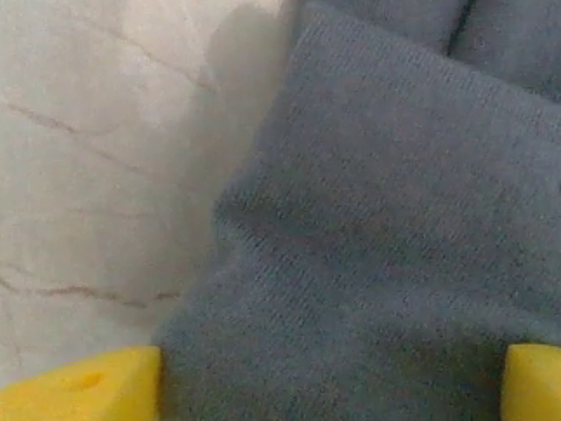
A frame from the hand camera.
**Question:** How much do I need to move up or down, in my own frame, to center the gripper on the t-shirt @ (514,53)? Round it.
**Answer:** 0.03 meters up

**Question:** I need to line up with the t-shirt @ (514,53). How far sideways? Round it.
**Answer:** 0.03 meters right

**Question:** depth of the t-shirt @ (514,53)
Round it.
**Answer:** approximately 0.12 meters

